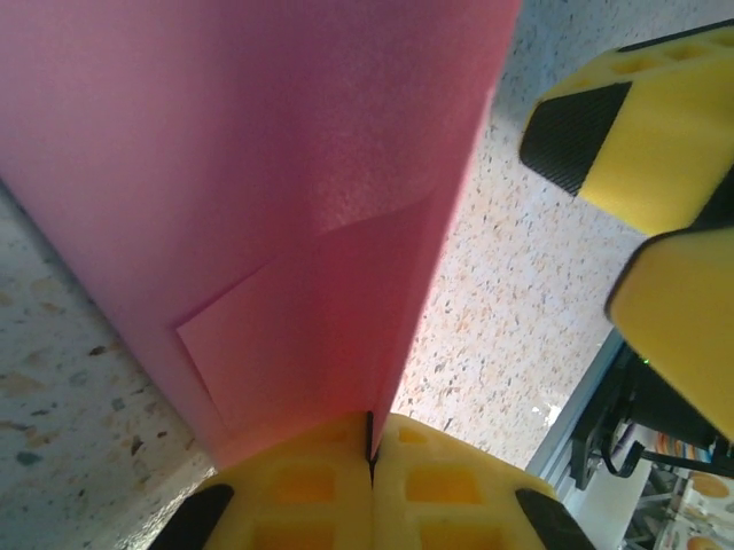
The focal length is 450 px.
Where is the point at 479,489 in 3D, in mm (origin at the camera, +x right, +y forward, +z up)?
(17, 65, -31)

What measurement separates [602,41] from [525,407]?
0.170 m

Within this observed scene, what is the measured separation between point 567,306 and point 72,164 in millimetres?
228

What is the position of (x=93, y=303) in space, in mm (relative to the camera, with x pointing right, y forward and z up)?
(-41, 66, -4)

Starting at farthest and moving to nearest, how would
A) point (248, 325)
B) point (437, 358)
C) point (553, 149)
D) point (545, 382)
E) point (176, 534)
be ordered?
1. point (545, 382)
2. point (437, 358)
3. point (553, 149)
4. point (248, 325)
5. point (176, 534)

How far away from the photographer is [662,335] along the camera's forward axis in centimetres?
6.1

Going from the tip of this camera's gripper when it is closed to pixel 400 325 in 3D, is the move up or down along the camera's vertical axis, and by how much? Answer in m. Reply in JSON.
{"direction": "up", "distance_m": 0.020}

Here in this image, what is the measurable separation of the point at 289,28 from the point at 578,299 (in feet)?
0.721

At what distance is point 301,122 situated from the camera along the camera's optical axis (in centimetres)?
8.5

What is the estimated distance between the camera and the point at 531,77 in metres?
0.148

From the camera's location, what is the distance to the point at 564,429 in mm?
293

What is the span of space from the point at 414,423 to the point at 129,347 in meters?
0.051

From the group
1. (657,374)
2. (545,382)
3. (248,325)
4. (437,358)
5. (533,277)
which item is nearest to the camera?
(248,325)

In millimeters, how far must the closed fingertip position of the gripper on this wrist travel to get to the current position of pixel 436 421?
69

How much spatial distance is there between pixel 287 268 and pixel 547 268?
14.7 cm

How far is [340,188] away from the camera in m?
0.096

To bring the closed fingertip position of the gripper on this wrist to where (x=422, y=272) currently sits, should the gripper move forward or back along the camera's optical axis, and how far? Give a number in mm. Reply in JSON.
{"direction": "forward", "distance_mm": 35}

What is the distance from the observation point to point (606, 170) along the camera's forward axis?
0.114 m

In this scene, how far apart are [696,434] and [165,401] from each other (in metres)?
0.380

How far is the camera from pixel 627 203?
0.391 ft

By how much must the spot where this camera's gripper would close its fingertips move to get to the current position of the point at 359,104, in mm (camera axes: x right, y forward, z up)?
(-3, 3, 71)

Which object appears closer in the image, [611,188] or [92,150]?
[92,150]

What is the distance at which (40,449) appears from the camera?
6.6cm

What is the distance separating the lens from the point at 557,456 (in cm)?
29.6

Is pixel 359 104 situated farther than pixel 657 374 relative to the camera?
No

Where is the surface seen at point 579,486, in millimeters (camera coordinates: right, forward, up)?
(165, 343, -165)

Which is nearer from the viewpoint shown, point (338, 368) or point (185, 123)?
point (185, 123)
